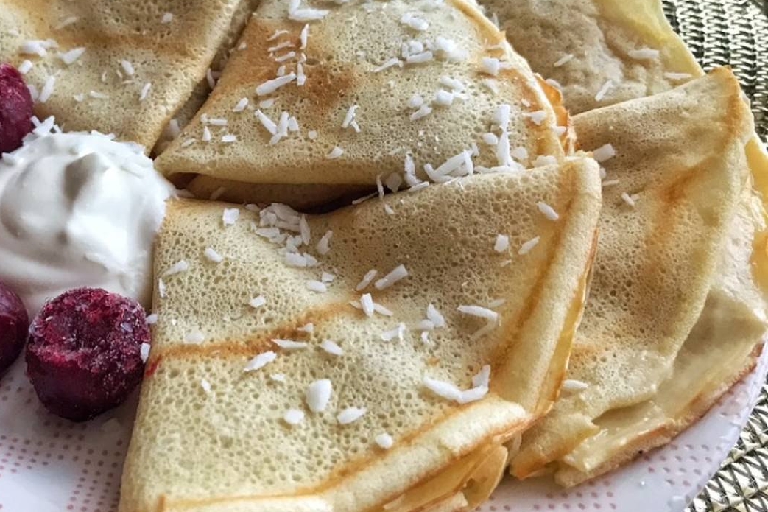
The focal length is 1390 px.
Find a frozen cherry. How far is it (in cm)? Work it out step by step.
Pixel: (86, 351)
Endpoints: (56, 412), (115, 294)
Size in pixels = √((115 - 56)² + (412 - 294)²) = 132 px
Real size ≈ 2.2 cm
Distance = focal length · real size / size in pixels = 1390 · 2.2 / 132 = 23.2 cm
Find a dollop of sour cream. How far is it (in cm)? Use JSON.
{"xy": [69, 217], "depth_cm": 25.4}
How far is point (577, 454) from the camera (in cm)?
22.1
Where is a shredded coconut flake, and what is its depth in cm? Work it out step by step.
Pixel: (457, 393)
Endpoints: (424, 386), (487, 384)
Size in pixels = √((487 - 424)² + (386 - 384)²) = 63 px
Real size ≈ 1.0 cm
Distance = focal length · real size / size in pixels = 1390 · 1.0 / 63 = 22.1 cm
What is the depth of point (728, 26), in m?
0.346
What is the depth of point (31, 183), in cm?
26.1
